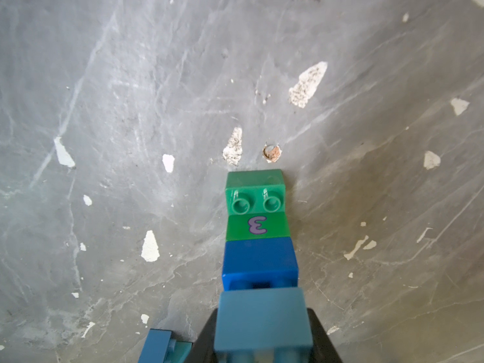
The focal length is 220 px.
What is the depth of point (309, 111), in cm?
11.3
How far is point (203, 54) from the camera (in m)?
0.10
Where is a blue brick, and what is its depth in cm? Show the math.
Position in the image: (260, 264)
Endpoints: (223, 265), (296, 261)
Size in pixels = sqrt((296 - 223)^2 + (265 - 261)^2) = 73 px
Actual size ≈ 3.1 cm
Distance = focal length * actual size / size in pixels = 220 * 3.1 / 73 = 9.3 cm
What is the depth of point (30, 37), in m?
0.09
